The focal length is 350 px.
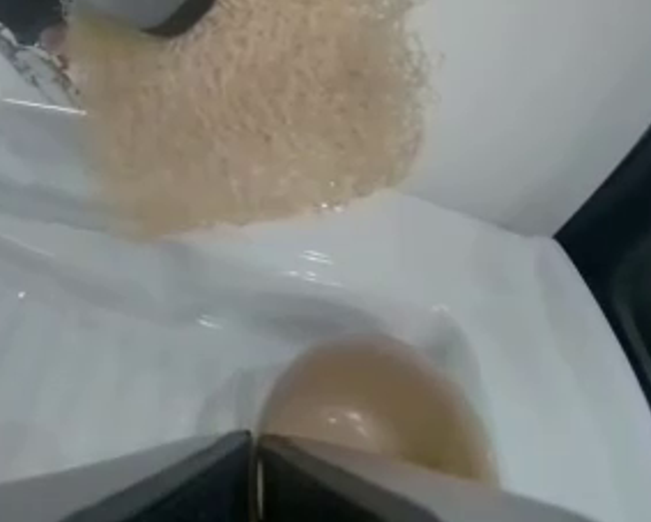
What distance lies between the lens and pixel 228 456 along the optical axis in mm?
91

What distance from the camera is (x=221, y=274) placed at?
0.163 m

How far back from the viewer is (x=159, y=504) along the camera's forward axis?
0.061m

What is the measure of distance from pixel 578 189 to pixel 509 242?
9.7 cm

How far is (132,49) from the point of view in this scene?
6.7 centimetres

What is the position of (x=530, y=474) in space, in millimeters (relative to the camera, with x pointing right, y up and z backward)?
(103, -101, -145)

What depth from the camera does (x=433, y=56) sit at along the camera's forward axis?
185mm

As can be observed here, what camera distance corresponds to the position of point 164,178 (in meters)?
0.086

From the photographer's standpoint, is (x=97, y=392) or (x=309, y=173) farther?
(x=97, y=392)

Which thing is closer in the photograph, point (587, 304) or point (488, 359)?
point (488, 359)

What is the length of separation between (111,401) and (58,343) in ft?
0.125

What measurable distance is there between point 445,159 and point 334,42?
0.188m

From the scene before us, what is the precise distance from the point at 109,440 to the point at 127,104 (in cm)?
13.7

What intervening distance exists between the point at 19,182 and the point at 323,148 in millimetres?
188

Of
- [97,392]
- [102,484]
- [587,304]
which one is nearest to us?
[102,484]

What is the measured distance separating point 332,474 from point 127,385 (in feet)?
0.346

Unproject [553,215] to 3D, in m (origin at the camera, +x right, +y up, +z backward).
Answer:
(0.201, 0.040, -0.285)

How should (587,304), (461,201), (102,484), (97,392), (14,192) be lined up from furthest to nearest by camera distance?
(461,201) → (587,304) → (14,192) → (97,392) → (102,484)

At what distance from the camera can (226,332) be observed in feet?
0.532

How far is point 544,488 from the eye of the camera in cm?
14.0

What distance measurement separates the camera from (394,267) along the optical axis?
192 millimetres

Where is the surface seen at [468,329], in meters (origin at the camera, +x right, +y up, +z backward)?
(0.079, -0.037, -0.187)

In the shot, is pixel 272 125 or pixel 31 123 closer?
pixel 272 125
